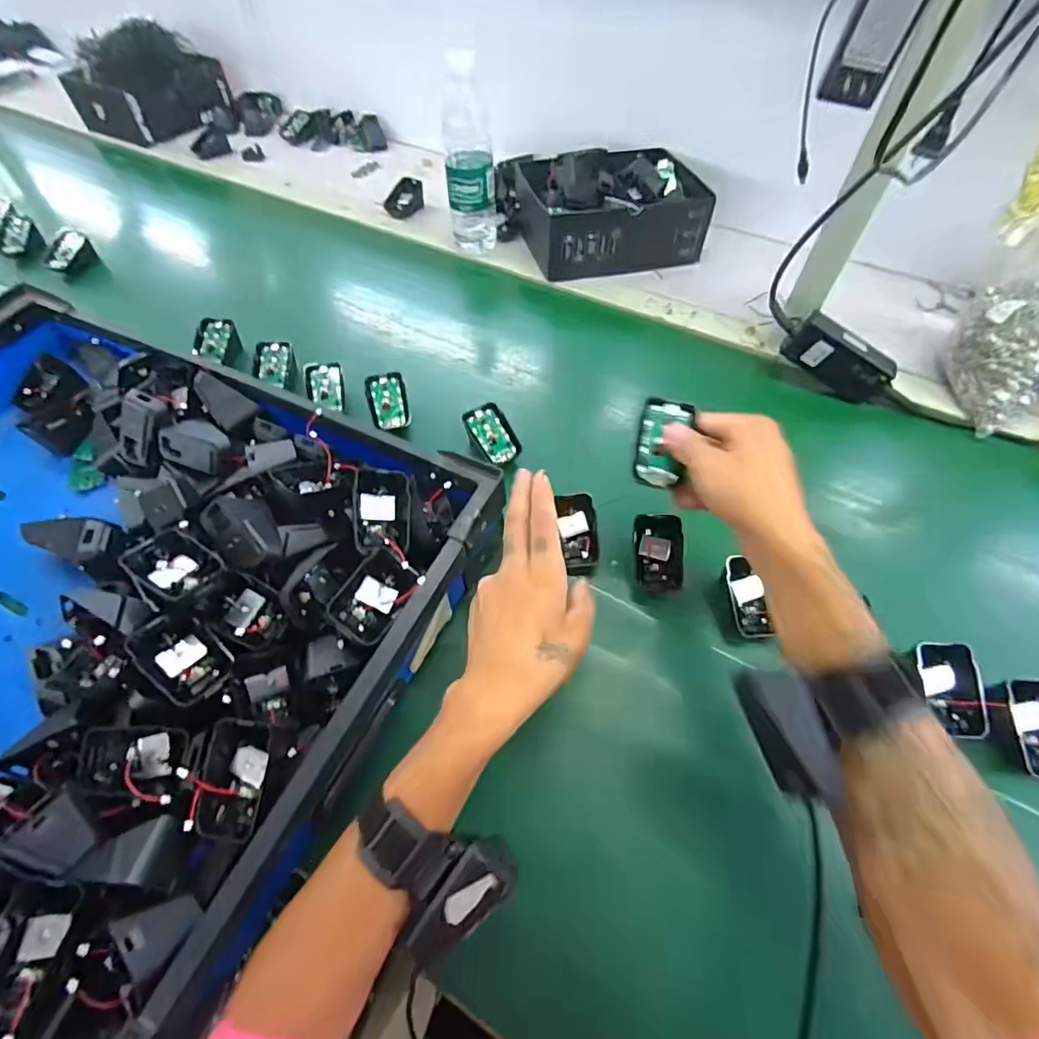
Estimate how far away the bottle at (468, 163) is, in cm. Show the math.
Edges: (459, 49), (476, 254)
True span ≈ 27.7 cm
Apparent span = √((476 − 459)² + (254 − 49)²) = 206 px
Focal length ≈ 500 px
Distance = focal length × true span / apparent span = 500 × 27.7 / 206 = 67.2 cm
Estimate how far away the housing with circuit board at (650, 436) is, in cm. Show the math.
Edges: (671, 400), (654, 488)
True span ≈ 7.0 cm
Apparent span = √((671 − 654)² + (488 − 400)²) = 90 px
Distance = focal length × true span / apparent span = 500 × 7.0 / 90 = 38.9 cm
